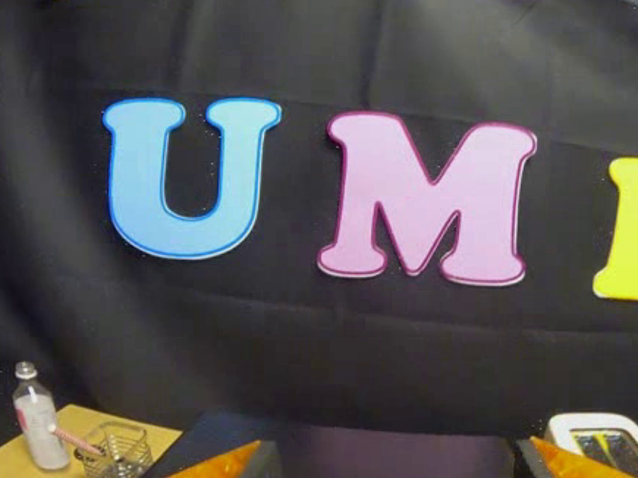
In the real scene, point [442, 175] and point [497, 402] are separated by 19.6 in, point to point.
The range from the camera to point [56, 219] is 32.5 in.
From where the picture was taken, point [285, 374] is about 32.4 in away.
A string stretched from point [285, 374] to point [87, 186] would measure 21.3 in.
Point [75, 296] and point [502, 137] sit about 33.6 in from each other.
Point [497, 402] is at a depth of 31.9 in.
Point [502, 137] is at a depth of 31.5 in.
